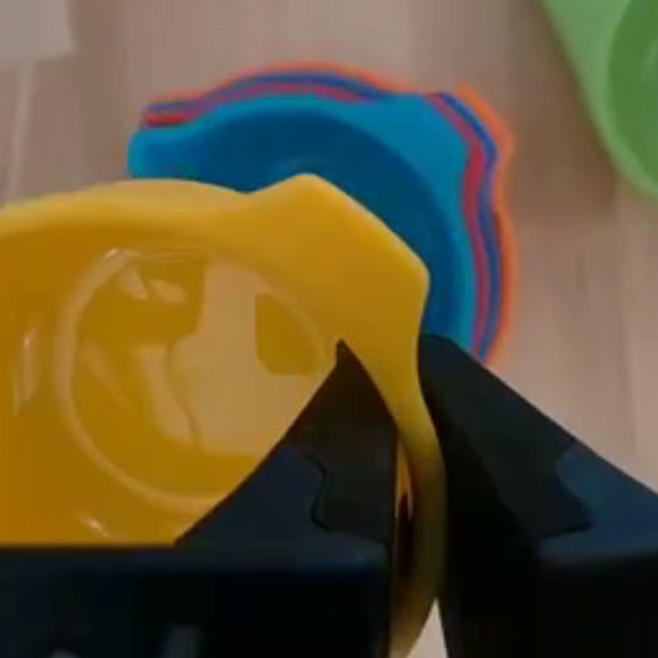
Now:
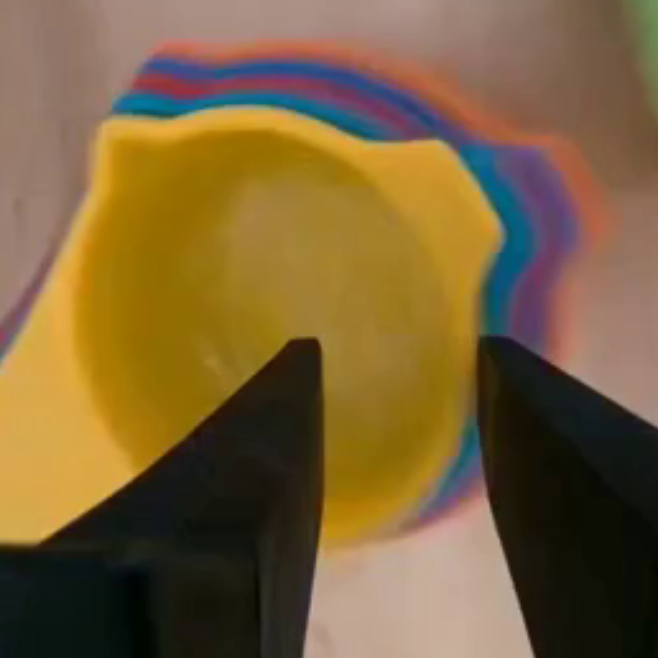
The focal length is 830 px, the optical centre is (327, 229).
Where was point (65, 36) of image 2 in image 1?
[104, 121]
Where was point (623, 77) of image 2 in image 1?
[569, 123]
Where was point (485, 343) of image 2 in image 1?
on the gripper
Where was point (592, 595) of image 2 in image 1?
on the gripper
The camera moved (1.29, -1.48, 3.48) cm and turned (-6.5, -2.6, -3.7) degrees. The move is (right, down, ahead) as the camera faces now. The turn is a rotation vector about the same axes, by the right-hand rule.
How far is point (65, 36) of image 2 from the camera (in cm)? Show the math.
Same point in image 1: (104, 121)
Lens distortion: small
With the camera's turn undone = (104, 121) rotated by (6.5, 2.6, 3.7) degrees = (150, 12)
Shift in x = 150 - 65 = 85 px
Pixels from centre = 150 - 327 = -177 px
Depth = (focal length * move right - pixels from centre * move ahead) / shift = (830 * 1.29 - (-177) * 3.48) / 85 = (1070.7 - (-615.96)) / 85 = 1686.66 / 85 = 19.8 cm
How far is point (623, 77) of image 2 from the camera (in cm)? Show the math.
Same point in image 1: (569, 123)
Lens distortion: small
With the camera's turn undone = (569, 123) rotated by (6.5, 2.6, 3.7) degrees = (626, 41)
Shift in y = 41 - 77 = -36 px
Pixels from centre = 41 - 229 = -188 px
Depth = (focal length * move down - pixels from centre * move ahead) / shift = (830 * (-1.48) - (-188) * 3.48) / (-36) = (-1228.4 - (-654.24)) / (-36) = -574.16 / (-36) = 15.9 cm
